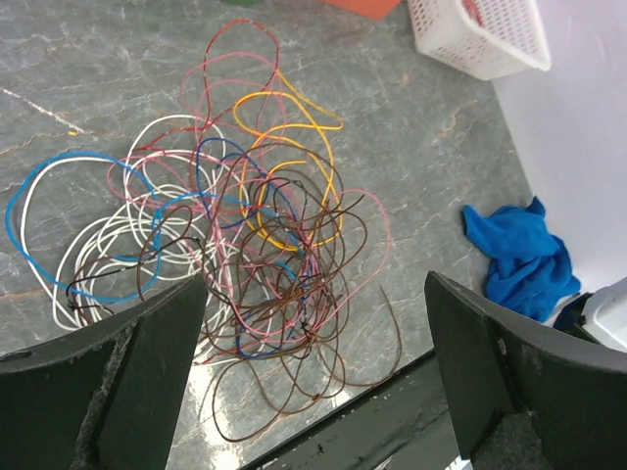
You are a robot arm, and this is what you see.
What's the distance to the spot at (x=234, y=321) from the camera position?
33.6 cm

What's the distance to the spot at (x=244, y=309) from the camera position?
34.4 cm

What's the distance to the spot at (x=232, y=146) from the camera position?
37.7 cm

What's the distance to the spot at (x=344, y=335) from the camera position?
39.9 cm

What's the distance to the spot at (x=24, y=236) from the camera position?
26.5 cm

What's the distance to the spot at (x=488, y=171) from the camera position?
64.7 cm

